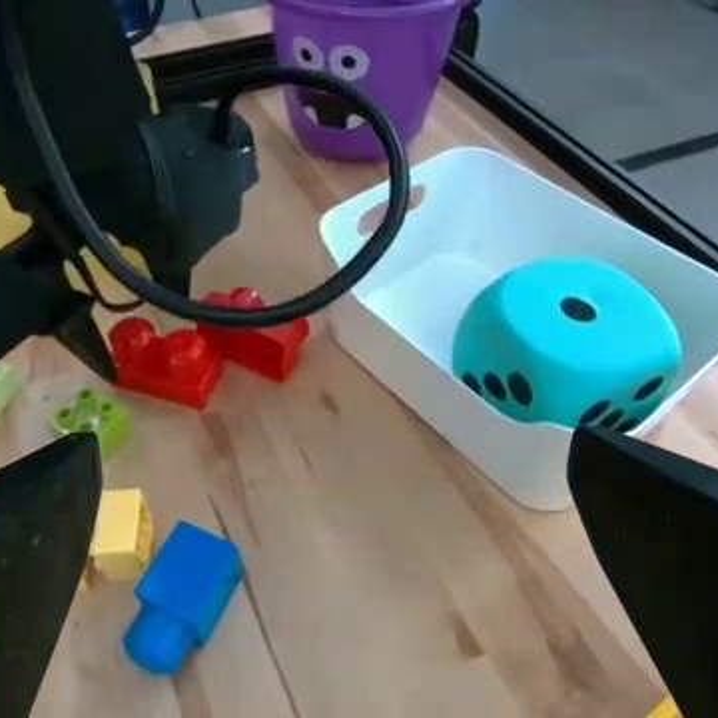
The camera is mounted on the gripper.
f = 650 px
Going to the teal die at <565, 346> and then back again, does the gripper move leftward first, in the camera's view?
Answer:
No.
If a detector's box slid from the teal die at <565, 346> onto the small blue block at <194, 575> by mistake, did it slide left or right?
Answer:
Left.
